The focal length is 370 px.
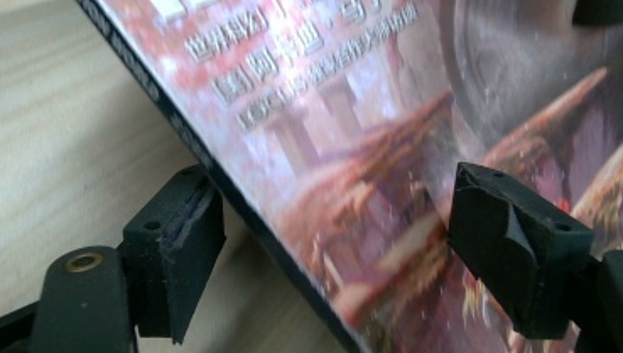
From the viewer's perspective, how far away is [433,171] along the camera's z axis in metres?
0.095

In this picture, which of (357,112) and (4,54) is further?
(4,54)

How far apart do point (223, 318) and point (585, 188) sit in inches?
5.02

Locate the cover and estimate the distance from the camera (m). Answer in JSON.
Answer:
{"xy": [355, 119], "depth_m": 0.085}

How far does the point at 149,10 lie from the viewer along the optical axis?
2.53 inches

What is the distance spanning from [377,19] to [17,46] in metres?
0.123

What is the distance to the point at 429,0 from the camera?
0.091m

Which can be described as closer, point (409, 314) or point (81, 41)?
point (409, 314)

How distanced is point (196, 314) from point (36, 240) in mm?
50

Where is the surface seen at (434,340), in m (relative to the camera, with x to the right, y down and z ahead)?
(0.029, 0.038, 0.086)

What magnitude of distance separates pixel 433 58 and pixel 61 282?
3.62 inches

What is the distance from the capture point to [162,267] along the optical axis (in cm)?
6.2

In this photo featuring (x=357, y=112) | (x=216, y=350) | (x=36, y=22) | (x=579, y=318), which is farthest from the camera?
(x=36, y=22)

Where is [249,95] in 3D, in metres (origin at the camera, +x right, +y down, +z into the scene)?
(-0.012, -0.016, 0.072)

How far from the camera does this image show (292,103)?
77mm

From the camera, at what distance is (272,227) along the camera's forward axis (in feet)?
0.227

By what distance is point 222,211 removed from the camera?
3.55 inches

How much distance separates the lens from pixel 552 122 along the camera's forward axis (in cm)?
12.1
